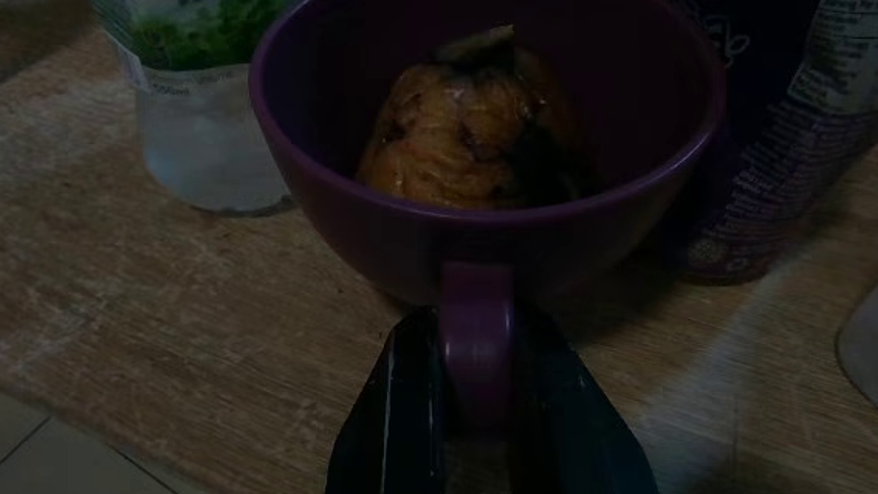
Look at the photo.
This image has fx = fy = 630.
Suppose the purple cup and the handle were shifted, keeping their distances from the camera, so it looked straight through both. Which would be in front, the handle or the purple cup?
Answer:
the handle
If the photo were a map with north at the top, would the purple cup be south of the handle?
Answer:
no
